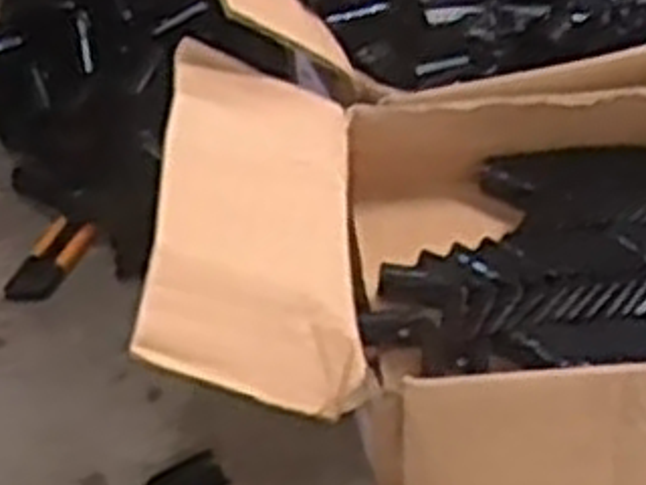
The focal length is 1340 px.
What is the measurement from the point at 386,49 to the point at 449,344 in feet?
0.826

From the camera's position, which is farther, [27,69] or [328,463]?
[27,69]

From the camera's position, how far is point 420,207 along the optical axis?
1.050 meters

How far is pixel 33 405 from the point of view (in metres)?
0.961

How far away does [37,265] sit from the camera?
1.030m

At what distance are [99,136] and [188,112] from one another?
16.2cm

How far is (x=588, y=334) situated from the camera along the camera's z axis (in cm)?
93.7

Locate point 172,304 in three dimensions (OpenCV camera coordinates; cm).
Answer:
(-9.1, 3.7, 81.4)

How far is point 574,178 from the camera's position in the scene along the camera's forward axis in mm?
1063

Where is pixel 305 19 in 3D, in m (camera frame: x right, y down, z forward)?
(-0.013, -0.169, 1.008)

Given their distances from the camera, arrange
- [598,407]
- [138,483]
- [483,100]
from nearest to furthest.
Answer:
[598,407], [138,483], [483,100]

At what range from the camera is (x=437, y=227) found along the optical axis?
40.08 inches

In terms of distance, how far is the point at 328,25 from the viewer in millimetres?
1035

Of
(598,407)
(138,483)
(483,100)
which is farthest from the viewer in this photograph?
(483,100)

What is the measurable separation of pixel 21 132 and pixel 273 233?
332 mm

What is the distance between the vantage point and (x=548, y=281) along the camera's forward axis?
37.58 inches

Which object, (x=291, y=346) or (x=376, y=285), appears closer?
(x=291, y=346)

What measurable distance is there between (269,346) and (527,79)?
1.099ft

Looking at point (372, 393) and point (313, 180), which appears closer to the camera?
point (372, 393)

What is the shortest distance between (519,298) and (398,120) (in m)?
0.173

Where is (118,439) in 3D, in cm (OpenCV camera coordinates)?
(-14.2, 13.7, 94.5)

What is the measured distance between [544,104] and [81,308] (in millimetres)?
387

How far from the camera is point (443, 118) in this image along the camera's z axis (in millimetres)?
1035
